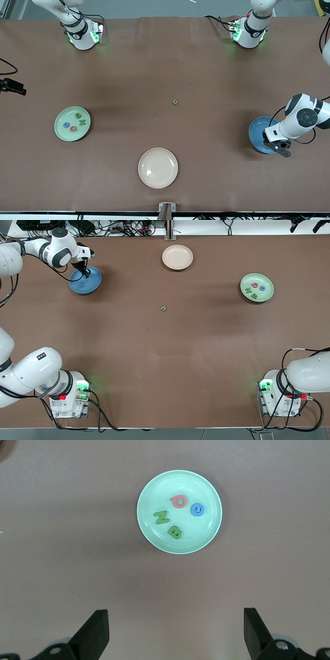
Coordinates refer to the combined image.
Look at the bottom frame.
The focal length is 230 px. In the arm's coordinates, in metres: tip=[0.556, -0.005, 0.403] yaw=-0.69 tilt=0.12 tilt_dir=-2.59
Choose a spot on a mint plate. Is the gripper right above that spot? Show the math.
Mint plate: pixel (148, 528)
Where the gripper would land: (191, 515)
Offset right in the image ~ -0.104 m
Offset up in the image ~ -0.029 m
Image right, in the arm's axes = (cos(yaw), sin(yaw)) = (cos(-0.69), sin(-0.69)) = (0.771, -0.637)
Image up, in the arm's axes = (-sin(yaw), cos(yaw)) = (0.637, 0.771)
Move = offset right * image right + offset up * image up = -0.104 * (0.771, -0.637) + (-0.029) * (0.637, 0.771) = (-0.099, 0.044) m
Target = tip + move = (0.556, -0.005) + (-0.099, 0.044) = (0.457, 0.039) m
Length of the move = sqrt((-0.099)**2 + 0.044**2) = 0.108 m
Lined up (within 0.02 m)? 0.108 >= 0.02, so no
